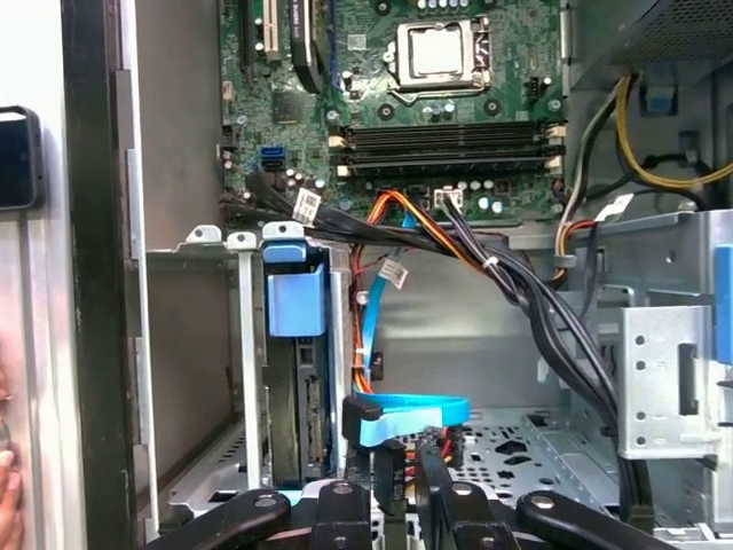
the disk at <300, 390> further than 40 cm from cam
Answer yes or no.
no
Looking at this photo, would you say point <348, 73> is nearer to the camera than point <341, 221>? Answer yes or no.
no
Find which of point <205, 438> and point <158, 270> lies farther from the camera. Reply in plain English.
Point <205, 438>, I'd say.
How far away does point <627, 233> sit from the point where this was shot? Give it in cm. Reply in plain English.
It's 23.4 cm away.
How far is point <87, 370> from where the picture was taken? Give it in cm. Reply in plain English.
It's 17.9 cm away.
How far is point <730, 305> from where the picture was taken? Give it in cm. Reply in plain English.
Around 16.8 cm.
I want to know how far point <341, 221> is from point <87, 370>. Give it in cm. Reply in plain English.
Somewhere around 14.5 cm.
